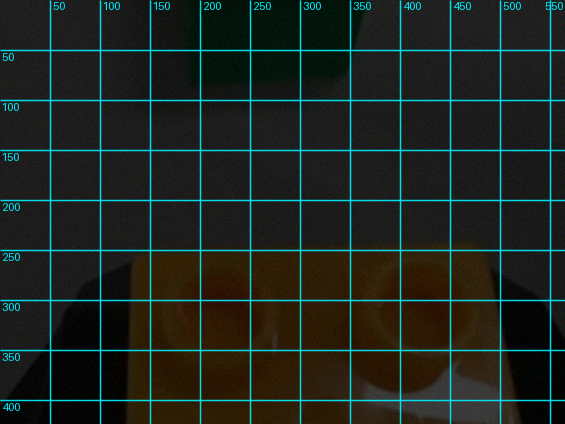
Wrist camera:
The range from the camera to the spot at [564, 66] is 0.151 m.
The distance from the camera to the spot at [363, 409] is 0.065 m.
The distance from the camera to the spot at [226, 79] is 0.140 m.
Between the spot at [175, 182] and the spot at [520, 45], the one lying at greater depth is the spot at [520, 45].
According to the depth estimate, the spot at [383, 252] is 0.074 m from the camera.
